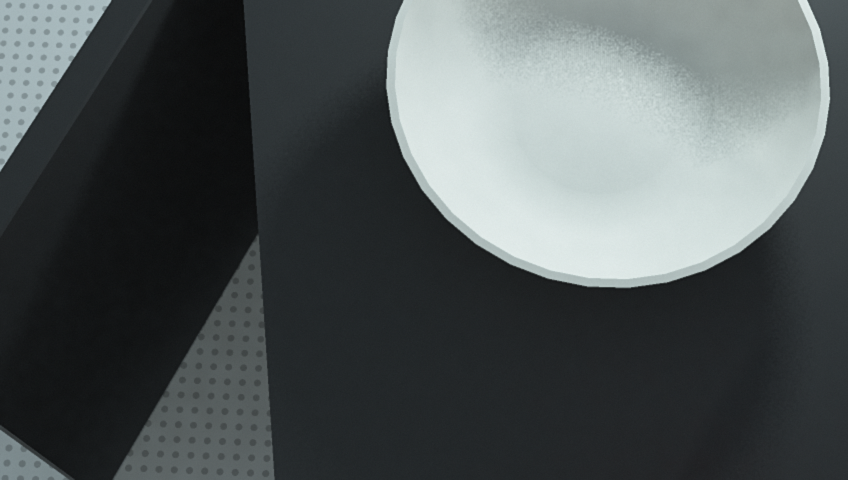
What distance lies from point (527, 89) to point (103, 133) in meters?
0.170

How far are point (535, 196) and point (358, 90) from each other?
79 millimetres

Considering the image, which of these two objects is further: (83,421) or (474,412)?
(83,421)

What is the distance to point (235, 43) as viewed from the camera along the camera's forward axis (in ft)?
2.348

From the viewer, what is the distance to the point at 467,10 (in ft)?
1.902

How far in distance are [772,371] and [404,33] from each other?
177mm

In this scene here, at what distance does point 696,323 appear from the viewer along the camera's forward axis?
0.560 metres

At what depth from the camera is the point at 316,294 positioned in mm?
564

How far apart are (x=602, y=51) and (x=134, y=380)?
346 millimetres

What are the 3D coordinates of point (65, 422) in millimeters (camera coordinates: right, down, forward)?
(-170, 87, 742)

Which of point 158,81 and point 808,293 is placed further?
point 158,81

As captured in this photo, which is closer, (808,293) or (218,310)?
(808,293)

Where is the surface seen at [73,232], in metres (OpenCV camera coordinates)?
(-0.143, -0.003, 0.638)

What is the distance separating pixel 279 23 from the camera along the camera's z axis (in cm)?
59.8

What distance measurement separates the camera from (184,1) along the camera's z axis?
0.634 metres

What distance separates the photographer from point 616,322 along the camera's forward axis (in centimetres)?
56.0

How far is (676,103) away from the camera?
0.582 m
